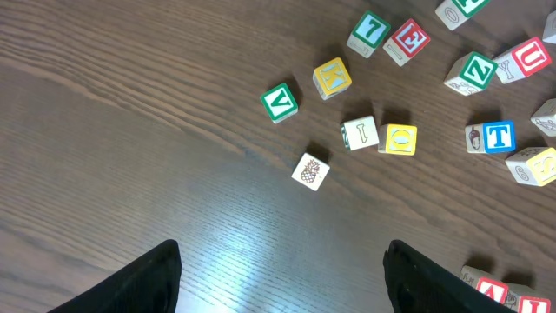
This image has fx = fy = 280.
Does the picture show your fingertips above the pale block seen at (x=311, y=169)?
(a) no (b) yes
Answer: a
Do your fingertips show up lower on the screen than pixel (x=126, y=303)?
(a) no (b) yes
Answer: a
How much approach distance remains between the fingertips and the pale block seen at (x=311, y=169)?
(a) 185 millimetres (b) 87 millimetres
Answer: a
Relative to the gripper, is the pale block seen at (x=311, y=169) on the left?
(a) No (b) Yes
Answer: a
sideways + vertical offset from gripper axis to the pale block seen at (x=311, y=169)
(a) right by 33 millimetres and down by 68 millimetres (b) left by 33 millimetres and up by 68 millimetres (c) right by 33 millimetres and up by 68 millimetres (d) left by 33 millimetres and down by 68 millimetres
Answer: a
